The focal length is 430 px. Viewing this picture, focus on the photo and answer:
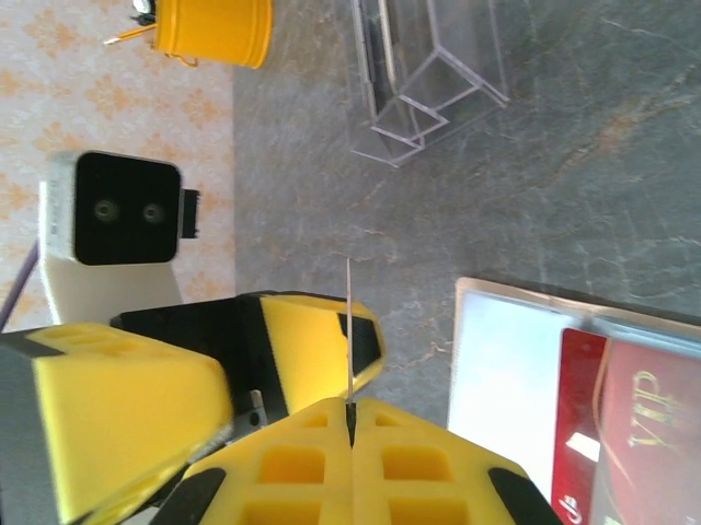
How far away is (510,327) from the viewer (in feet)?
0.66

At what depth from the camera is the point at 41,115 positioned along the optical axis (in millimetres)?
542

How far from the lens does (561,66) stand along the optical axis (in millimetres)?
182

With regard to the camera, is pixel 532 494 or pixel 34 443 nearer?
pixel 532 494

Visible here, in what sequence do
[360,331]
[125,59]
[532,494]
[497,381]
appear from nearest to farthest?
[532,494] → [360,331] → [497,381] → [125,59]

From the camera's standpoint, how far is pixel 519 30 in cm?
19.8

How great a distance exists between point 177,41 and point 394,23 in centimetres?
34.2

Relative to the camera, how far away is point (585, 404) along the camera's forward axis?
6.66 inches

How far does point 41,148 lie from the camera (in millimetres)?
546

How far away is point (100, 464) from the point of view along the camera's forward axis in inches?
3.43

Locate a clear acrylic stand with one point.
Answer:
(427, 77)

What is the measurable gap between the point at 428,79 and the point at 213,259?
545mm

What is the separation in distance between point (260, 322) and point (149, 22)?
416 mm

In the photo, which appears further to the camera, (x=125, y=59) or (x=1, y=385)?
(x=125, y=59)

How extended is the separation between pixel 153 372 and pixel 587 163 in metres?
0.17

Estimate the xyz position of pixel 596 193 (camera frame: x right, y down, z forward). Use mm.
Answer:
(97, -27, 172)

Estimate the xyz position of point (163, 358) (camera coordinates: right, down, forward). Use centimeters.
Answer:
(-4.2, 2.2, 9.3)

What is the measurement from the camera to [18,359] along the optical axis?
9.5cm
